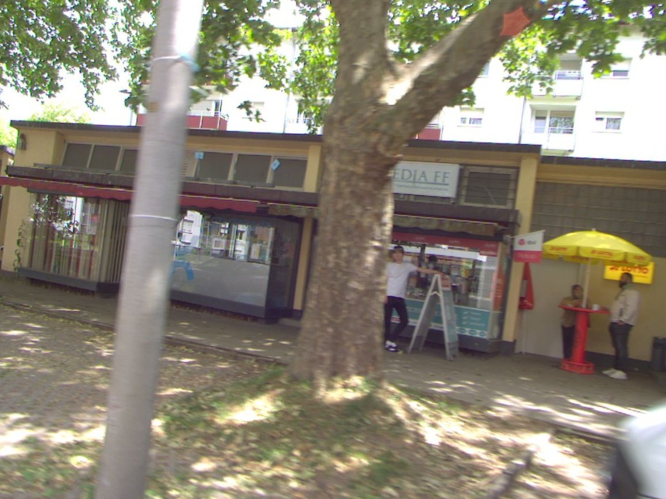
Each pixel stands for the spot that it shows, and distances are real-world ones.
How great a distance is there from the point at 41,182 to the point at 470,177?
943 centimetres

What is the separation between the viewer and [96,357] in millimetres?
7404

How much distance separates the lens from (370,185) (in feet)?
17.1

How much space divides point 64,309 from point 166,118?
932 centimetres

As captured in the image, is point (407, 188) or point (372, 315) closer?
point (372, 315)

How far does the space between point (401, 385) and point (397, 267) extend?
331cm

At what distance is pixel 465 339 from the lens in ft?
33.8

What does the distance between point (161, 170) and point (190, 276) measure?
33.4 feet

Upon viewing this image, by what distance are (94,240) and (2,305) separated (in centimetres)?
298

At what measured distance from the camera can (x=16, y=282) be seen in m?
15.4

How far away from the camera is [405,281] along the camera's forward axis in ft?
33.1

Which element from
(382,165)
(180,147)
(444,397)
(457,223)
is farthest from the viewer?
(457,223)

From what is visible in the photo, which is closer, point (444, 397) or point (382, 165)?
point (382, 165)

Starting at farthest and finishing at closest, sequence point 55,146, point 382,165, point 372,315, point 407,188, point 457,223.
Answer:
1. point 55,146
2. point 407,188
3. point 457,223
4. point 372,315
5. point 382,165

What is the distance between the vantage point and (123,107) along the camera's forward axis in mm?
5617

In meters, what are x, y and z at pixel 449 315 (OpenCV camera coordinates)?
(2.07, 1.14, 10.08)

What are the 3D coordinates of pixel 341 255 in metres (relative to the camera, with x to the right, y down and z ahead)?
(0.08, 0.06, 5.30)

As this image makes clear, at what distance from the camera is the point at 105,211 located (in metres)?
13.5

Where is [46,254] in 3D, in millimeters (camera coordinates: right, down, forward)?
(-7478, 141, 14708)

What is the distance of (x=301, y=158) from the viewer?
13114mm

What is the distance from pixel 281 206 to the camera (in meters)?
10.6

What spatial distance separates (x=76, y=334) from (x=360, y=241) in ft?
19.6
